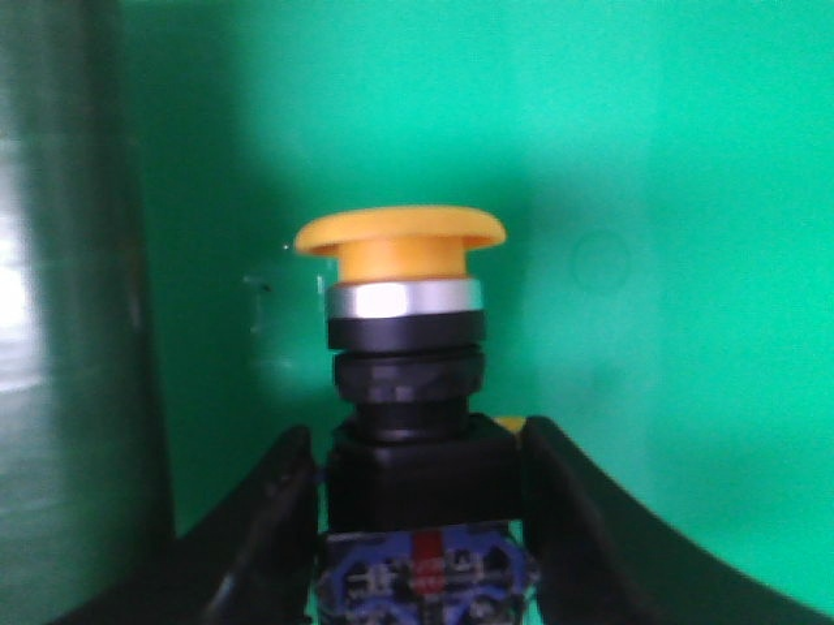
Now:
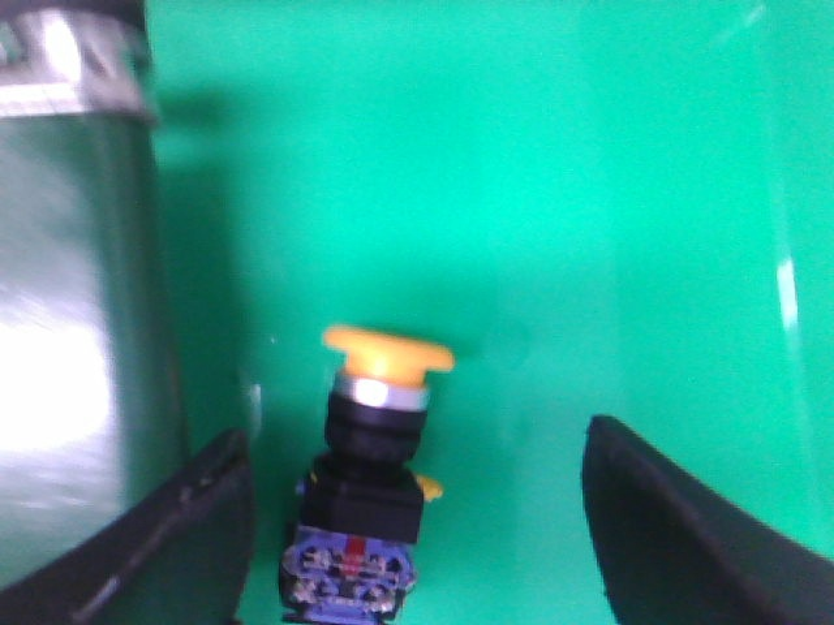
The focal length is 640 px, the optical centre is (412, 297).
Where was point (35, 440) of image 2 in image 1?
out of view
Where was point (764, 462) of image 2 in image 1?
out of view
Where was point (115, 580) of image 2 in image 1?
on the gripper
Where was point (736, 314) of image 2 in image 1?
out of view
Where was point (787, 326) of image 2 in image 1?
out of view
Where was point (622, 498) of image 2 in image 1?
on the gripper
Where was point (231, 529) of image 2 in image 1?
on the gripper
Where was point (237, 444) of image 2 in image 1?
on the gripper
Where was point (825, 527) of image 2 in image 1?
out of view
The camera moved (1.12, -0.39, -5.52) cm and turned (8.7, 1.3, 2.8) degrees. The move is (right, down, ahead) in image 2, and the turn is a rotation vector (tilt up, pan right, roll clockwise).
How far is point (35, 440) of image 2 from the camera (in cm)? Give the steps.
Match in image 1: out of view, so can't triangulate
Depth by eye ≈ 13.2 cm
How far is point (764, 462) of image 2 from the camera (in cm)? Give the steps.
Match in image 1: out of view, so can't triangulate
Depth by eye ≈ 22.5 cm
